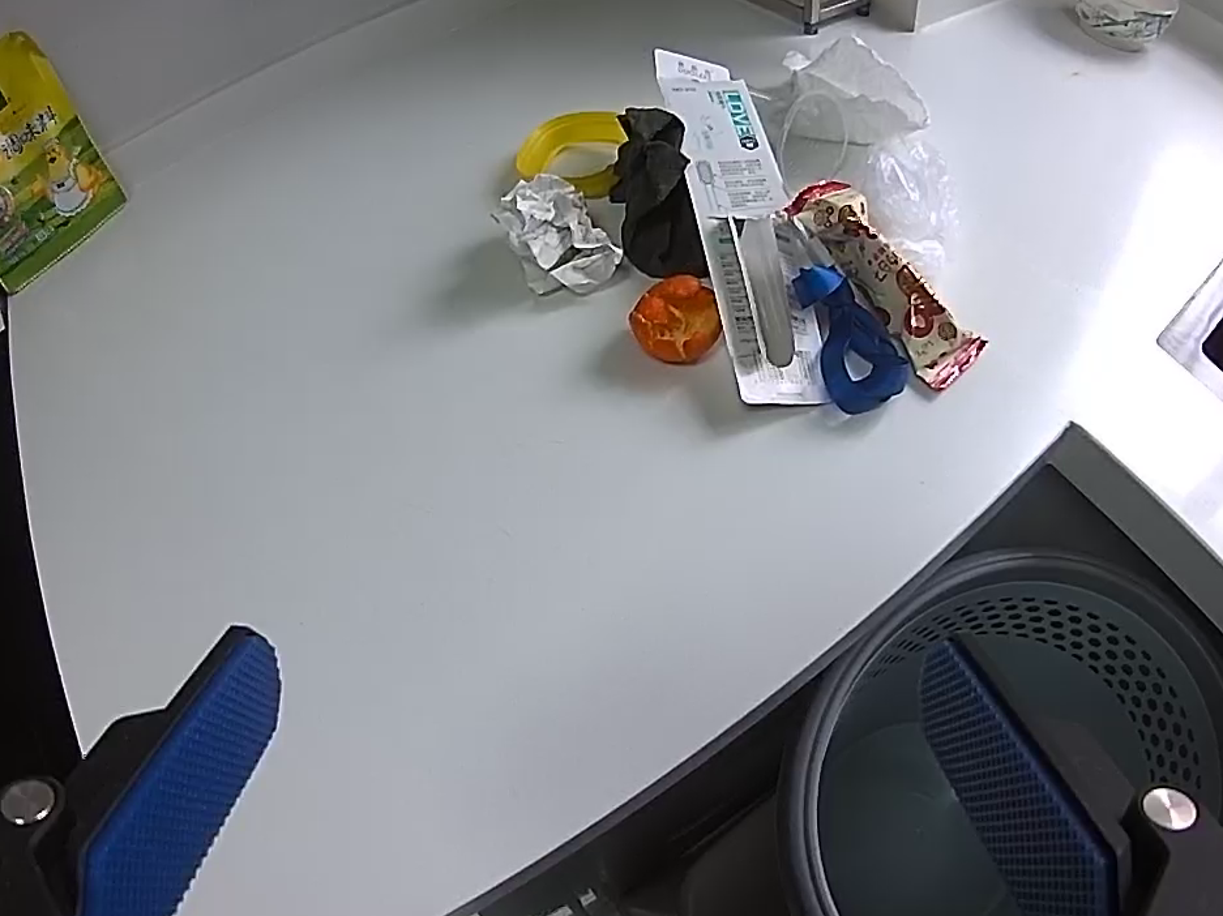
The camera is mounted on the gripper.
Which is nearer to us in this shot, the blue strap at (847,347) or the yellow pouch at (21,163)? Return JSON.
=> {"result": "blue strap"}
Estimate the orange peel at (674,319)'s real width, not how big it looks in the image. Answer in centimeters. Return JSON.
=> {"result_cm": 4.4}
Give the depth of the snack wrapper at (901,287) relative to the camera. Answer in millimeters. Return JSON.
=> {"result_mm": 375}
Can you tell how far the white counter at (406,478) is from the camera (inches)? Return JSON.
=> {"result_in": 14.6}
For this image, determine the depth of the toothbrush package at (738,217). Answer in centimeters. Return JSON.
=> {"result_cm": 40.1}
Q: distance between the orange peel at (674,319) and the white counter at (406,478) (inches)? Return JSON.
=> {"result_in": 5.8}
